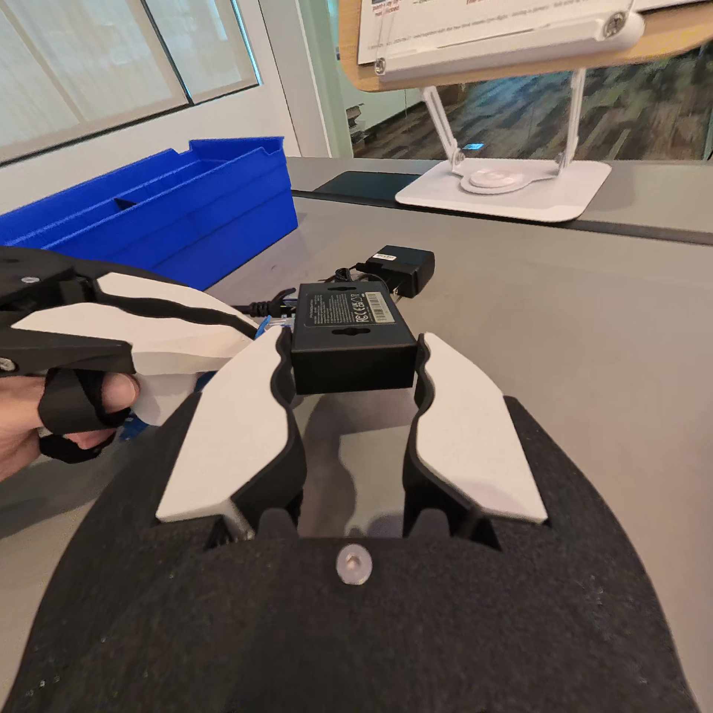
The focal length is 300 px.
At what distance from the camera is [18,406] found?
123mm

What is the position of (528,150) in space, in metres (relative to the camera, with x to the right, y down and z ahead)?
(1.409, -1.690, 2.454)

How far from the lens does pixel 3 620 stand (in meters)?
0.152

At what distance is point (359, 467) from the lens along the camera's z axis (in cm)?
17.3

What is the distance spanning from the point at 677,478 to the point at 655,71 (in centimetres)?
543.7

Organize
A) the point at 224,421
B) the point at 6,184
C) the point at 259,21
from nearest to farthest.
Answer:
the point at 224,421, the point at 6,184, the point at 259,21

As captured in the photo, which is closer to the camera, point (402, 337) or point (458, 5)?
point (402, 337)

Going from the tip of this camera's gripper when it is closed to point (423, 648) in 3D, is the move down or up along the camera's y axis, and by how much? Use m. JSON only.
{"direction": "down", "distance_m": 0.050}

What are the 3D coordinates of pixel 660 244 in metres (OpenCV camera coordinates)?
(0.260, -0.096, 0.257)

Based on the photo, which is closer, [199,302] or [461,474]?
[461,474]

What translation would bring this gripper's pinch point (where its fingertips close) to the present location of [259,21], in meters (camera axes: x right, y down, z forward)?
(-0.820, -2.816, 2.383)

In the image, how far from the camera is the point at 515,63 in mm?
247

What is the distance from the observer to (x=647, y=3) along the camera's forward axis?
0.634 ft

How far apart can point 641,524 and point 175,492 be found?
0.185 meters

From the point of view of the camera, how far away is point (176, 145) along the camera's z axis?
93.52 inches

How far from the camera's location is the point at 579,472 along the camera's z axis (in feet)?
0.224

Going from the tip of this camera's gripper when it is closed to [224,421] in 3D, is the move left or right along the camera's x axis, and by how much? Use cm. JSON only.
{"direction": "left", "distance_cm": 3.4}

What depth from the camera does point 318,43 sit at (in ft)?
8.836

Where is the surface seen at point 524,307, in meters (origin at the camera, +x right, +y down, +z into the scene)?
(0.133, -0.039, 0.236)

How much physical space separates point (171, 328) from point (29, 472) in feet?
0.639

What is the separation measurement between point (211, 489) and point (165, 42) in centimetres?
340.9

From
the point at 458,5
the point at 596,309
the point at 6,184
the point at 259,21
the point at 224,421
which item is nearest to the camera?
the point at 224,421

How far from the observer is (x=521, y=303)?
0.239 m

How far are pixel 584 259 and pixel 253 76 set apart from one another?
3605mm

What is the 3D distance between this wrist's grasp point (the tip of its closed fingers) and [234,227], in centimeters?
27.7

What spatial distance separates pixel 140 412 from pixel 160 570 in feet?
0.413

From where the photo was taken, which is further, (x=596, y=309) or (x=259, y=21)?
(x=259, y=21)
